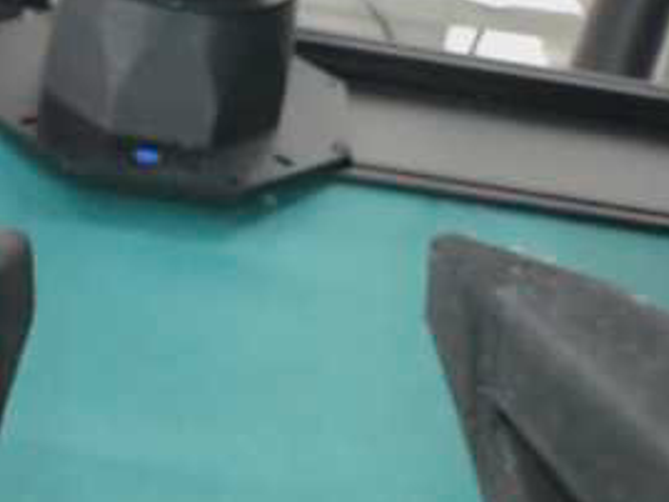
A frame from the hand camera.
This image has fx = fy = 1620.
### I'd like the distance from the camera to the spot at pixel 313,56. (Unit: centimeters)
~94.8 cm

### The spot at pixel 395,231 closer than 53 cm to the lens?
nope

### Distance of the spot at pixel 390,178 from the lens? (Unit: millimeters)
~839 mm

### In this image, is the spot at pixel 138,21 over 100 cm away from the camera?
nope

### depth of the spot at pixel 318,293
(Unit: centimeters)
~74.2 cm

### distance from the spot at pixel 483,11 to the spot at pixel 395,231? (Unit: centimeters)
~43.9 cm

